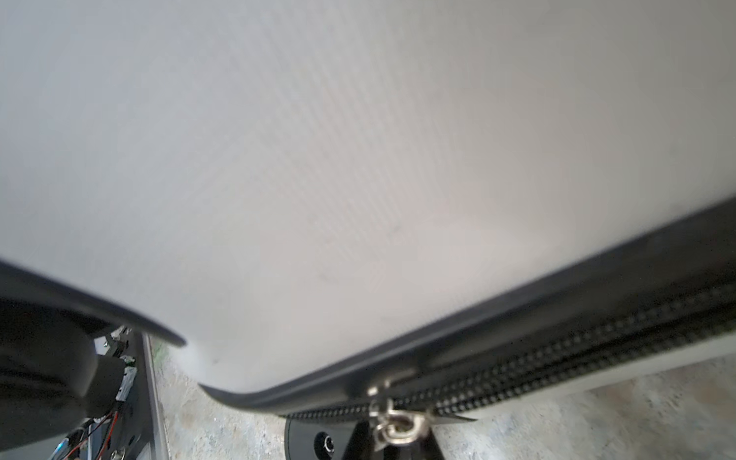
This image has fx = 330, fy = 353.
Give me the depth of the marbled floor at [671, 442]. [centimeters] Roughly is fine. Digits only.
12

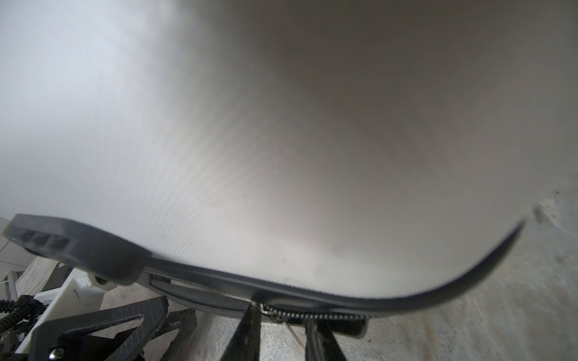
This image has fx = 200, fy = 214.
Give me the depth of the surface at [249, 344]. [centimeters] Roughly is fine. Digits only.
6

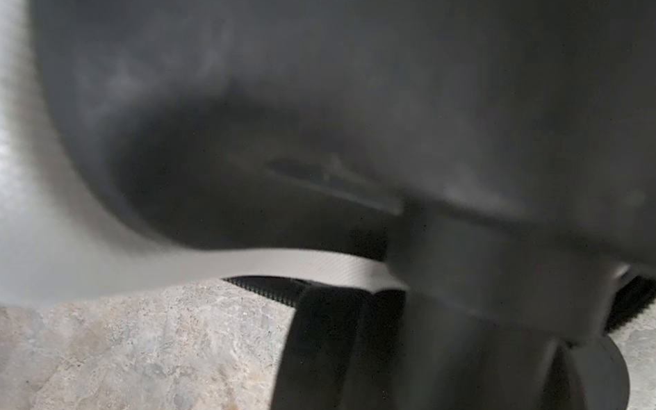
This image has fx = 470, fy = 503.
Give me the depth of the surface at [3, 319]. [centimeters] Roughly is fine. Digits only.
38

